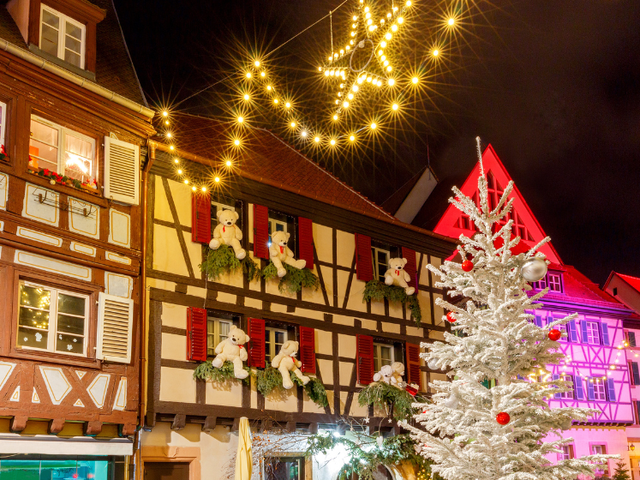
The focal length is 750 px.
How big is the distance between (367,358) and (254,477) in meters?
3.59

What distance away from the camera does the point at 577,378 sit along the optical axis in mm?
27578

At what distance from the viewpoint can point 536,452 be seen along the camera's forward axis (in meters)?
8.53

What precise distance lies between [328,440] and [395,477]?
2005 mm

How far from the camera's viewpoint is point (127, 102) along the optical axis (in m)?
12.4

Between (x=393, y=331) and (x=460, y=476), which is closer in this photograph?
(x=460, y=476)

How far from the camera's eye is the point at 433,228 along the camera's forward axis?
21.9 m

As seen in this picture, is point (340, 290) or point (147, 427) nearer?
point (147, 427)

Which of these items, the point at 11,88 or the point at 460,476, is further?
the point at 11,88

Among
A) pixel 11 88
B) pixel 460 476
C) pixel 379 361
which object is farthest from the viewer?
pixel 379 361

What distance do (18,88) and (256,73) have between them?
11.8 ft

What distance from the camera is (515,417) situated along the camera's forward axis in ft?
29.3

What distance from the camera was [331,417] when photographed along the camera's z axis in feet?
47.7

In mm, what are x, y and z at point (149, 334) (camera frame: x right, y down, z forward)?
(-2747, 1525, 12152)

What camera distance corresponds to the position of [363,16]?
424 inches

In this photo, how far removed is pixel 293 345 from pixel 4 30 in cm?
715

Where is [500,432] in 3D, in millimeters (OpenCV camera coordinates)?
(2086, 2219, 8707)

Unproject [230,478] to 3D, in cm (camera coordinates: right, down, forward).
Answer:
(-150, 403, 1274)

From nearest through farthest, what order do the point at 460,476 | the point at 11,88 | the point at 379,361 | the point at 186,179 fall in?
1. the point at 460,476
2. the point at 11,88
3. the point at 186,179
4. the point at 379,361

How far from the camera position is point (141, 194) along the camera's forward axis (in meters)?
12.6

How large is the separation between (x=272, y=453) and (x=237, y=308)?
2.68m

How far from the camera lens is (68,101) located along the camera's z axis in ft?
38.3

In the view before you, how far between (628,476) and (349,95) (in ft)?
62.1
